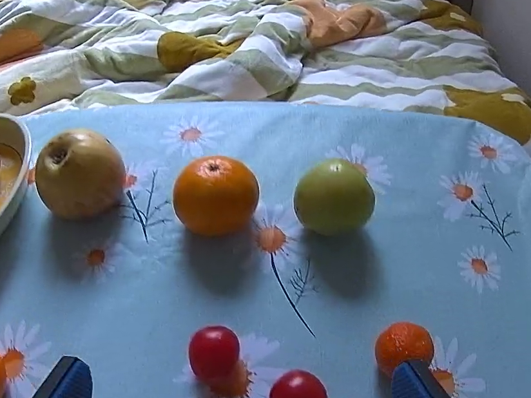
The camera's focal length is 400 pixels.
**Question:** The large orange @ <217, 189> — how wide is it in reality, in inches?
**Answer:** 2.3 in

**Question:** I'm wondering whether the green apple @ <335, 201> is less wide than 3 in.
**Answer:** yes

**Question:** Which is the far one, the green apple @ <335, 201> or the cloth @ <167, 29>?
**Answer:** the cloth

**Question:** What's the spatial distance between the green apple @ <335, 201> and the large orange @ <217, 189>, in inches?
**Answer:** 3.0 in

